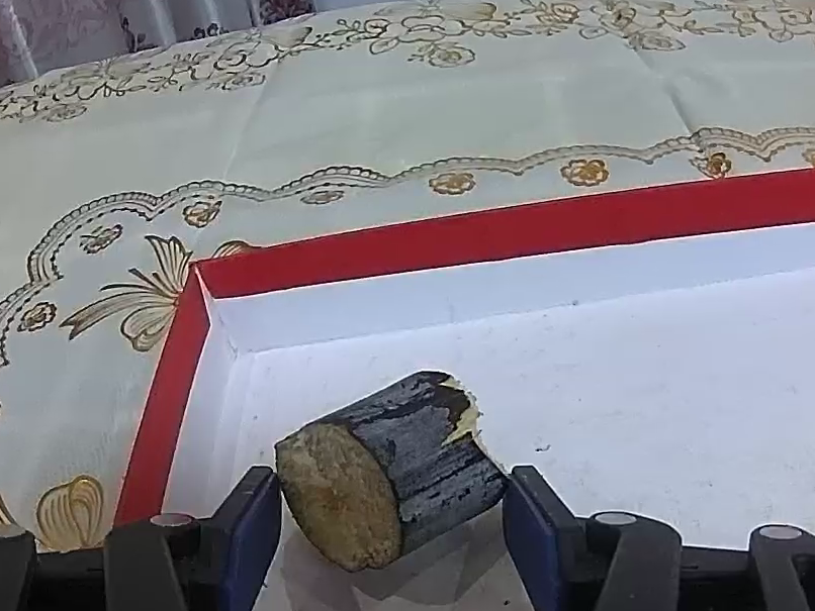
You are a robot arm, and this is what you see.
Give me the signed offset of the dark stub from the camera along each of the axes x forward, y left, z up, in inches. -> 5.1, 0.0, -1.2
